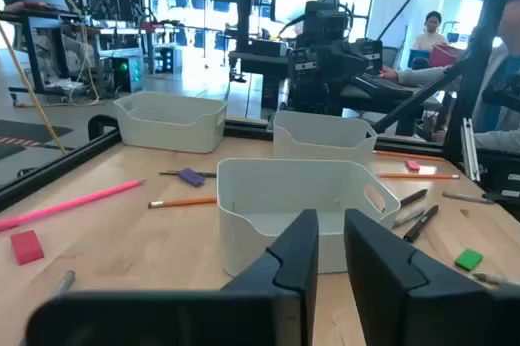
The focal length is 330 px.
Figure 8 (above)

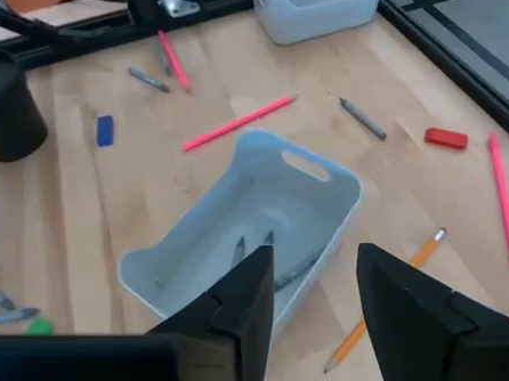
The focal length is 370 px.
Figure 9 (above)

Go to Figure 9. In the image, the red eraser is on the right.
